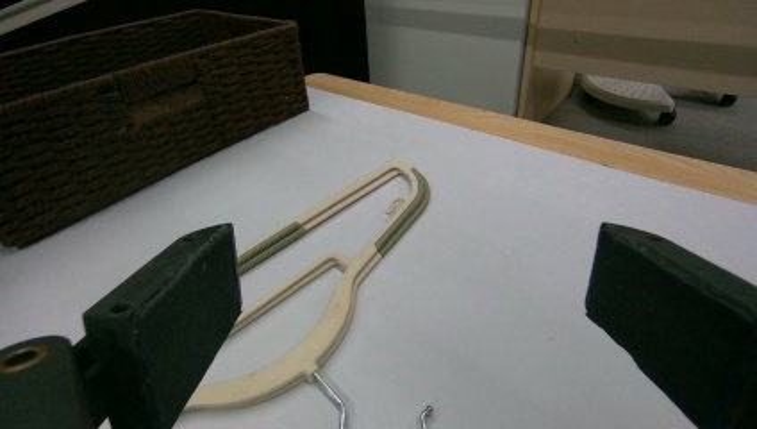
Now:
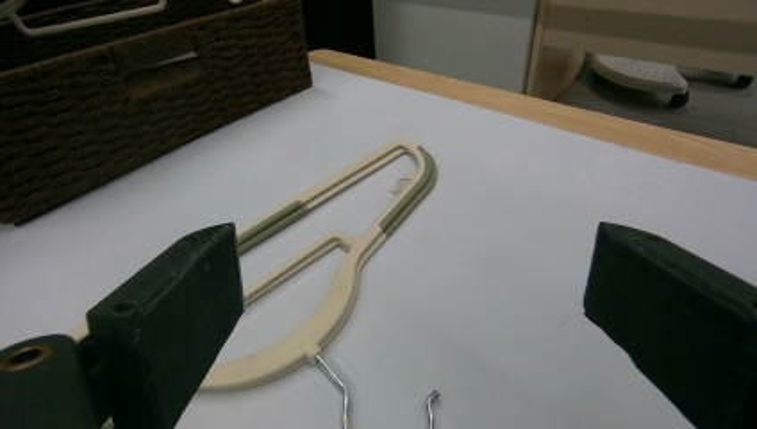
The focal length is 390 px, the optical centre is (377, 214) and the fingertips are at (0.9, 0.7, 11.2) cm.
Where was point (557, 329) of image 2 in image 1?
[552, 340]
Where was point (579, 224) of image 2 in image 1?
[569, 240]
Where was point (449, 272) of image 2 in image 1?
[442, 289]
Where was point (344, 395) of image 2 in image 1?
[341, 412]
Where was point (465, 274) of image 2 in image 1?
[458, 290]
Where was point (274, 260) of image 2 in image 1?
[272, 280]
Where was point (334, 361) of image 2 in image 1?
[332, 379]
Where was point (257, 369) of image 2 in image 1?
[257, 386]
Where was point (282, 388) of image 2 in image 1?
[281, 406]
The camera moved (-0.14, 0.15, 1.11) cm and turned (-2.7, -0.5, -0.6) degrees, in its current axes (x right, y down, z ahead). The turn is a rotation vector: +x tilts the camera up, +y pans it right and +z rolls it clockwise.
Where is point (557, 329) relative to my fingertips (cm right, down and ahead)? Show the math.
Same point in image 1: (552, 340)
Lens distortion: small
With the camera's turn undone = (552, 340) rotated by (2.7, 0.5, 0.6) degrees = (552, 322)
Disparity in y = 322 - 329 = -7 px, too small to triangulate
Estimated depth: about 23.2 cm
Right of the camera = (x - centre x) * depth / focal length = (557 - 377) * 23.2 / 390 = 10.7 cm
Down from the camera = (y - centre y) * depth / focal length = (329 - 214) * 23.2 / 390 = 6.8 cm
Offset = (right, down, depth) - fingertips = (10.7, 6.8, 23.2) - (0.9, 0.7, 11.2) = (9.8, 6.1, 12.0) cm
Between the fingers? no
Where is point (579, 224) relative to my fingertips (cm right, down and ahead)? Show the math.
Same point in image 1: (569, 240)
Lens distortion: small
With the camera's turn undone = (569, 240) rotated by (2.7, 0.5, 0.6) degrees = (573, 224)
Disparity in x = 573 - 579 = -6 px, too small to triangulate
Estimated depth: about 29.6 cm
Right of the camera = (x - centre x) * depth / focal length = (579 - 377) * 29.6 / 390 = 15.3 cm
Down from the camera = (y - centre y) * depth / focal length = (224 - 214) * 29.6 / 390 = 0.8 cm
Offset = (right, down, depth) - fingertips = (15.3, 0.8, 29.6) - (0.9, 0.7, 11.2) = (14.4, 0.1, 18.4) cm
Between the fingers? no
